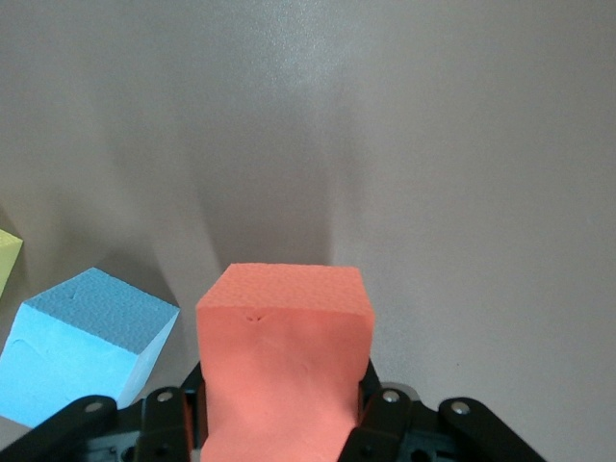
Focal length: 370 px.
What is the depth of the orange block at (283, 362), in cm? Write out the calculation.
Physical span: about 5.5 cm
Edges: (201, 362), (367, 362)
Apparent span = 367 - 201 = 166 px
Depth = focal length * physical span / apparent span = 370 * 5.5 / 166 = 12.3 cm
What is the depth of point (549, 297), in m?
0.233
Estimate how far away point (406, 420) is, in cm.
10.4
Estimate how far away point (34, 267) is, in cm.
22.9
